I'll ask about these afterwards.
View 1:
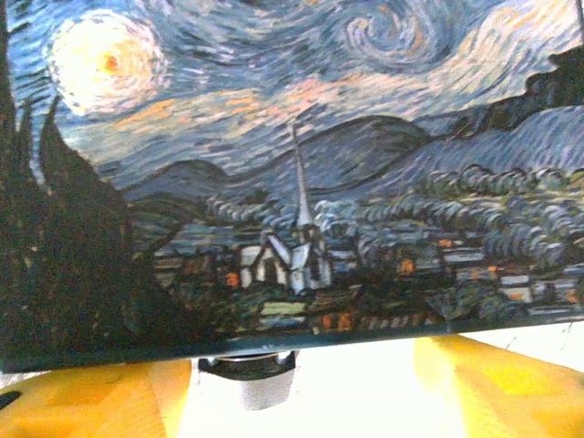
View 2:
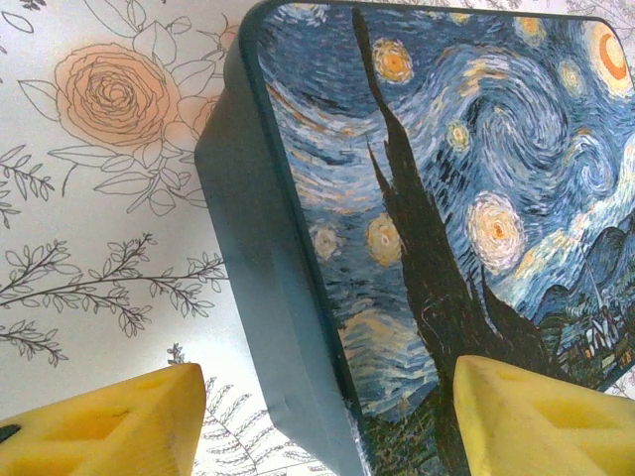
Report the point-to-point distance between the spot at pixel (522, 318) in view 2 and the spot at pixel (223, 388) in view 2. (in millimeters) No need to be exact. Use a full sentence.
The actual distance between the spot at pixel (522, 318) in view 2 and the spot at pixel (223, 388) in view 2 is close to 103mm.
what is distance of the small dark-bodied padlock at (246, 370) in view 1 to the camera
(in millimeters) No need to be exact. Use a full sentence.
Measured from the camera, the small dark-bodied padlock at (246, 370) in view 1 is 88mm away.
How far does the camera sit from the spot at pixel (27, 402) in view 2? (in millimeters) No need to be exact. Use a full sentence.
The spot at pixel (27, 402) in view 2 sits 114mm from the camera.
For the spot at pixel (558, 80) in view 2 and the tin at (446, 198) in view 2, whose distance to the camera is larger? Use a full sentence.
Of the spot at pixel (558, 80) in view 2 and the tin at (446, 198) in view 2, the camera is farther from the spot at pixel (558, 80) in view 2.
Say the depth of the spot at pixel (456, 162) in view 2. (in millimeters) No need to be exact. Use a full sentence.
Seen from the camera, the spot at pixel (456, 162) in view 2 lies at a depth of 103mm.
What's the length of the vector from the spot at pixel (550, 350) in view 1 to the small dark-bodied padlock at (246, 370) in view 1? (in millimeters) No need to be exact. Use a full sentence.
From the spot at pixel (550, 350) in view 1 to the small dark-bodied padlock at (246, 370) in view 1 it is 140mm.
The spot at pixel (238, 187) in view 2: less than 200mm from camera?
yes
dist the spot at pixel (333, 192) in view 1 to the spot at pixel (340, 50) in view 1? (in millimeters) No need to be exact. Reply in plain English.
Straight-line distance, the spot at pixel (333, 192) in view 1 to the spot at pixel (340, 50) in view 1: 32mm.
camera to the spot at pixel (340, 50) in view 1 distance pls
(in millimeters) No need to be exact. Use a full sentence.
From where the picture was taken, the spot at pixel (340, 50) in view 1 is about 78mm away.
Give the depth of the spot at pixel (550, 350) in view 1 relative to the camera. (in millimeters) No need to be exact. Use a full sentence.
Looking through the camera, the spot at pixel (550, 350) in view 1 is about 152mm away.
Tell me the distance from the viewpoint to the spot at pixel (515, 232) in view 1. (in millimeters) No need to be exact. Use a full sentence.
The camera is separated from the spot at pixel (515, 232) in view 1 by 80mm.
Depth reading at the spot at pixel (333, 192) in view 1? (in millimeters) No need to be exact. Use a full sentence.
The depth of the spot at pixel (333, 192) in view 1 is 76mm.
